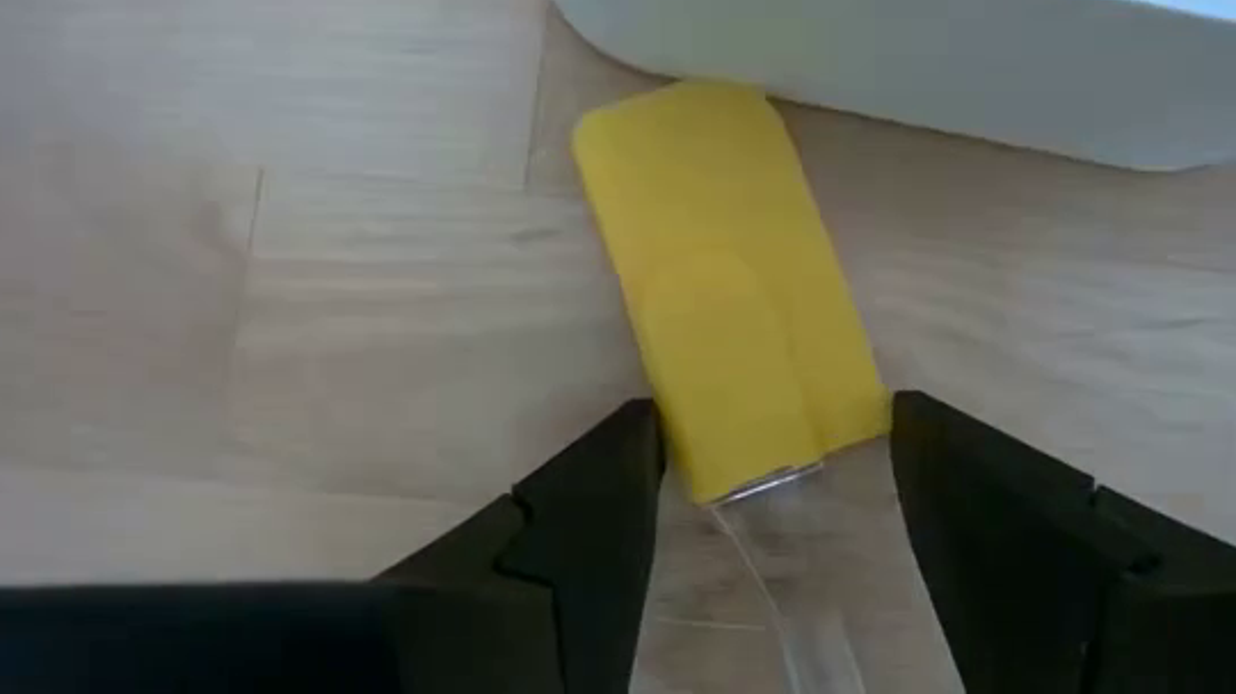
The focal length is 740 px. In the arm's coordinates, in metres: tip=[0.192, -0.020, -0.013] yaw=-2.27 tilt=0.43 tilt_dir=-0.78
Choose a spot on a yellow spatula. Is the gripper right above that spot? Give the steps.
Yellow spatula: at (727, 348)
Where the gripper would land: (766, 419)
Offset right in the image ≈ -0.005 m
Offset up in the image ≈ 0.011 m
Image right, in the arm's axes = (cos(yaw), sin(yaw)) = (cos(-2.27), sin(-2.27)) = (-0.644, -0.765)
Image up, in the arm's axes = (-sin(yaw), cos(yaw)) = (0.765, -0.644)
Move = offset right · image right + offset up · image up = -0.005 · (-0.644, -0.765) + 0.011 · (0.765, -0.644) = (0.012, -0.003) m
Goal = tip + move = (0.192, -0.020) + (0.012, -0.003) = (0.204, -0.023) m
Length of the move = √(0.012² + (-0.003)²) = 0.012 m
Lined up (within 0.02 m)? 0.012 < 0.02, so yes
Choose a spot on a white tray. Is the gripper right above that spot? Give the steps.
White tray: at (965, 10)
Where the gripper would land: (766, 419)
Offset right in the image ≈ 0.016 m
Offset up in the image ≈ 0.045 m
Image right, in the arm's axes = (cos(yaw), sin(yaw)) = (cos(-2.27), sin(-2.27)) = (-0.644, -0.765)
Image up, in the arm's axes = (-sin(yaw), cos(yaw)) = (0.765, -0.644)
Move = offset right · image right + offset up · image up = 0.016 · (-0.644, -0.765) + 0.045 · (0.765, -0.644) = (0.024, -0.041) m
Goal = tip + move = (0.192, -0.020) + (0.024, -0.041) = (0.216, -0.061) m
Length of the move = √(0.024² + (-0.041)²) = 0.048 m
Lined up (within 0.02 m)? 0.048 ≥ 0.02, so no
